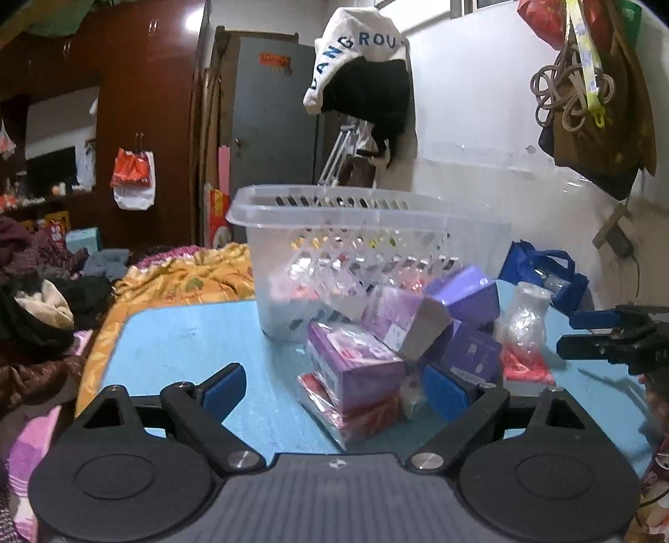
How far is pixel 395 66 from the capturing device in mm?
1137

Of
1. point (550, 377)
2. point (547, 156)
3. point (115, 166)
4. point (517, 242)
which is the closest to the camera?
point (550, 377)

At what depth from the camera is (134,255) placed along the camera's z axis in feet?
6.64

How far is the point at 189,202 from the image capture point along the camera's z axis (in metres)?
2.07

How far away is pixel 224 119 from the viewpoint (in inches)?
86.81

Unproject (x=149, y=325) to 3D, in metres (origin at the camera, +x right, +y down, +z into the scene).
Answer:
(-0.199, 0.032, 0.293)

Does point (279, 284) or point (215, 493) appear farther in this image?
point (279, 284)

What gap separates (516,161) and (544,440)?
1.00 meters

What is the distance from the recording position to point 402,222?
24.0 centimetres

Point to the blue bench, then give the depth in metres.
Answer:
(188, 342), 0.276 metres

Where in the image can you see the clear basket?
(334, 233)

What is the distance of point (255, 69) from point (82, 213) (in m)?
1.80

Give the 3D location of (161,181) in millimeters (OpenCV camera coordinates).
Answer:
(-1267, -842, 1918)

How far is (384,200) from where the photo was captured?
0.41 metres

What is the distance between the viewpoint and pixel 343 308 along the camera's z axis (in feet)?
0.93

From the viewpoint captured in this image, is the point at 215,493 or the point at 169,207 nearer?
the point at 215,493

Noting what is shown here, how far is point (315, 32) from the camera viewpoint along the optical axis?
6.926ft

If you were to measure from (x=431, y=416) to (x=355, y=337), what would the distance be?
0.282 feet

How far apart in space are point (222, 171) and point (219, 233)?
21.47 inches
